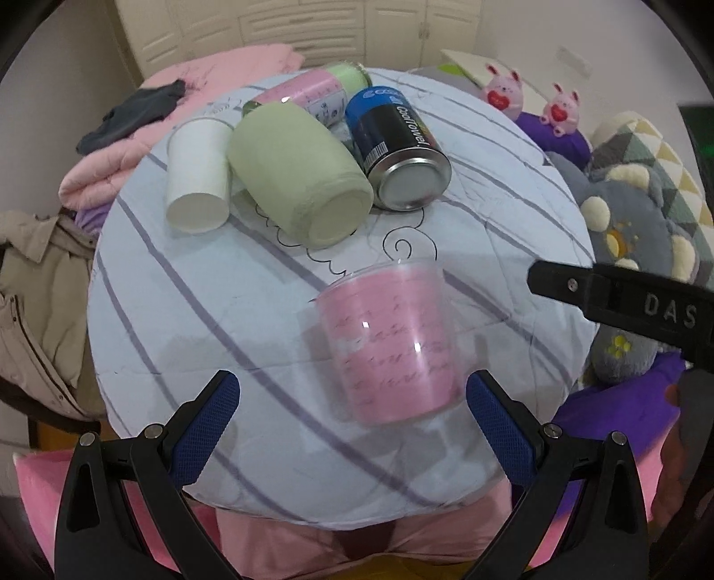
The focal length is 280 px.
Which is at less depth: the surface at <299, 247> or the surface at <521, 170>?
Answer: the surface at <299, 247>
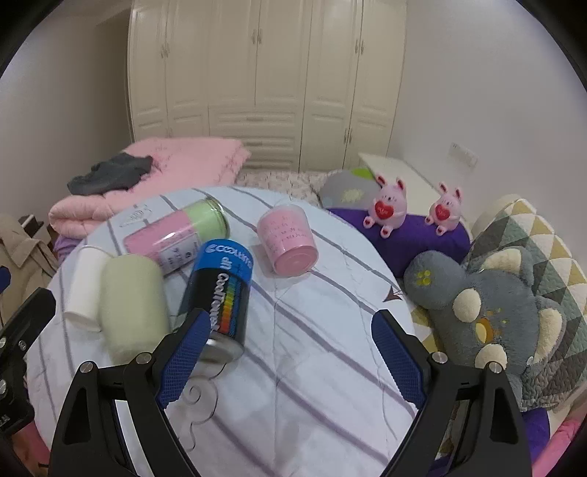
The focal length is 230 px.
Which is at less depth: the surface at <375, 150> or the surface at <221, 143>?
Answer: the surface at <221, 143>
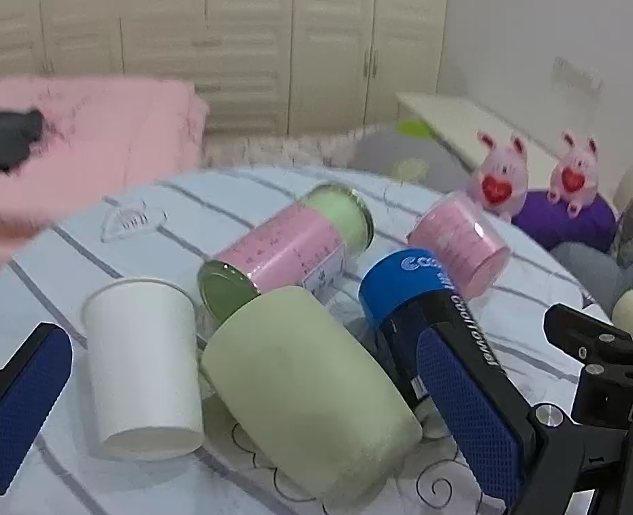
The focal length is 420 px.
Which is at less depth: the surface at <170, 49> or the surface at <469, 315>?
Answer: the surface at <469, 315>
